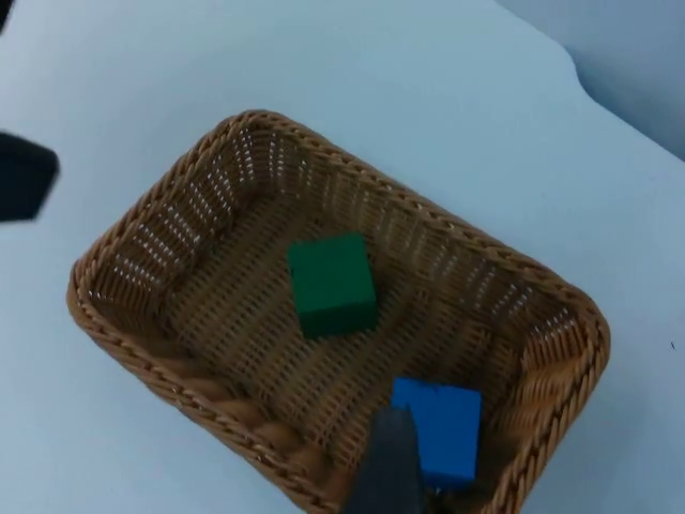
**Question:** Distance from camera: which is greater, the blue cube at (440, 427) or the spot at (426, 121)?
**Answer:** the spot at (426, 121)

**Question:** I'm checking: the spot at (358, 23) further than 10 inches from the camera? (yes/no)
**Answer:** yes

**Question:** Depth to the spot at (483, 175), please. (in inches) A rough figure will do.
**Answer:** 20 inches

